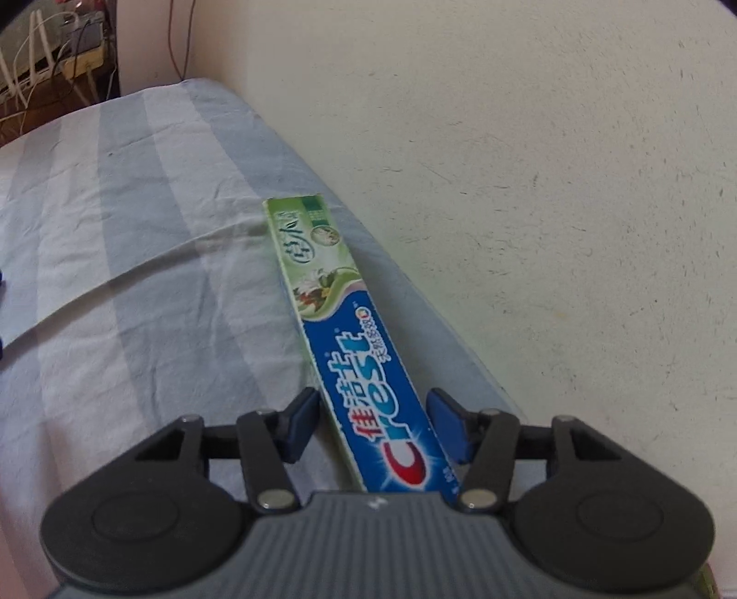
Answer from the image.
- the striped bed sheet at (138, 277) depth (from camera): 16 cm
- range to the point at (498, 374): 20 cm
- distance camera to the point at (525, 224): 16 cm
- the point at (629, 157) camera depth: 10 cm
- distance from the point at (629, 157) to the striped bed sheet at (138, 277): 25 cm
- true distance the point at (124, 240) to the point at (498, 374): 25 cm
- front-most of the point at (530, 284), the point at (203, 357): the point at (203, 357)
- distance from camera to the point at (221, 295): 17 cm
